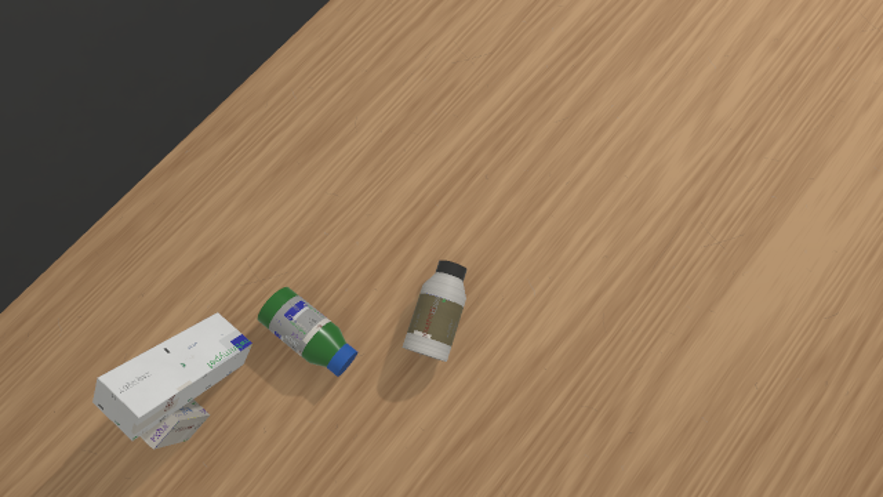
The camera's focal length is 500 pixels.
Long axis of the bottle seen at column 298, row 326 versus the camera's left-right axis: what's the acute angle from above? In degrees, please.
37°
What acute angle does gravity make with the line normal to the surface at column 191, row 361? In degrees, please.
48°
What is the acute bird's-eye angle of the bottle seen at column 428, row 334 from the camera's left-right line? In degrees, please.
72°
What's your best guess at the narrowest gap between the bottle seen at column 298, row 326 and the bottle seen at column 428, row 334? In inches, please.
1.7 inches
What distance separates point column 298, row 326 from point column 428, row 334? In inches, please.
4.8 inches
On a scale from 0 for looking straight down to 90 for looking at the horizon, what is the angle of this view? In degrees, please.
14°
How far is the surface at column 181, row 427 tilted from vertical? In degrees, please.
1°
